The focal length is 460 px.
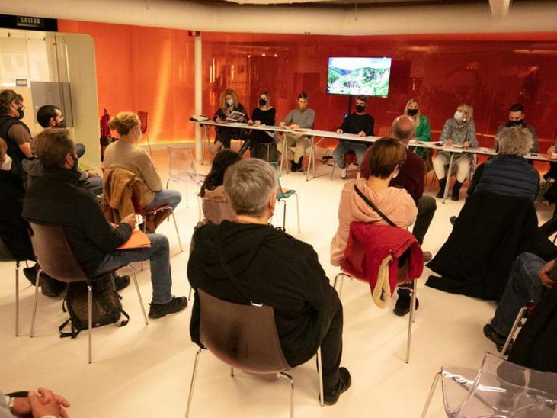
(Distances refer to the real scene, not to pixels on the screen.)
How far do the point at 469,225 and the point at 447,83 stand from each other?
612 centimetres

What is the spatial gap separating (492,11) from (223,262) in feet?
18.1

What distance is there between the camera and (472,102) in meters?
8.74

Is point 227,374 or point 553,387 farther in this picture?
point 227,374

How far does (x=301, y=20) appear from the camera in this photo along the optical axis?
7.36 m

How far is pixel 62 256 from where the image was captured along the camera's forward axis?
2492mm

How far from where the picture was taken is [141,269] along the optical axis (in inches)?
156

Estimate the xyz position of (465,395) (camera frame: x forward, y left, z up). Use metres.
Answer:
(1.96, -0.76, -0.76)

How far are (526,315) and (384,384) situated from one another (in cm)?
102

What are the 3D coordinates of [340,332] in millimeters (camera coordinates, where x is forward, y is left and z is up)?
(2385, -312, -630)

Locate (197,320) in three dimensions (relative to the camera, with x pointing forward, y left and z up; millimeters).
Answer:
(2123, 378, -517)

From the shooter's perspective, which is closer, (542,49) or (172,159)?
(172,159)

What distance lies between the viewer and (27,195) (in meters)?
2.53

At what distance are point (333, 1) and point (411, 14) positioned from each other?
1.16 metres

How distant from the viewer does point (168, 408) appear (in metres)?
2.38

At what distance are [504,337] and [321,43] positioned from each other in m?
7.82

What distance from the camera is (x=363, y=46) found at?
942 cm

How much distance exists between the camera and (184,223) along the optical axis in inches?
203

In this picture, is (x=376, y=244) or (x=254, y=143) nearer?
(x=376, y=244)

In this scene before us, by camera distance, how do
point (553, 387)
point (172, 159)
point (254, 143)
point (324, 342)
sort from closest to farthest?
1. point (553, 387)
2. point (324, 342)
3. point (172, 159)
4. point (254, 143)

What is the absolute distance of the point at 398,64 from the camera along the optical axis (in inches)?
363

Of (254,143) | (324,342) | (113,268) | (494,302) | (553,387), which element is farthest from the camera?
(254,143)

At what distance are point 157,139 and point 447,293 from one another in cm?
749
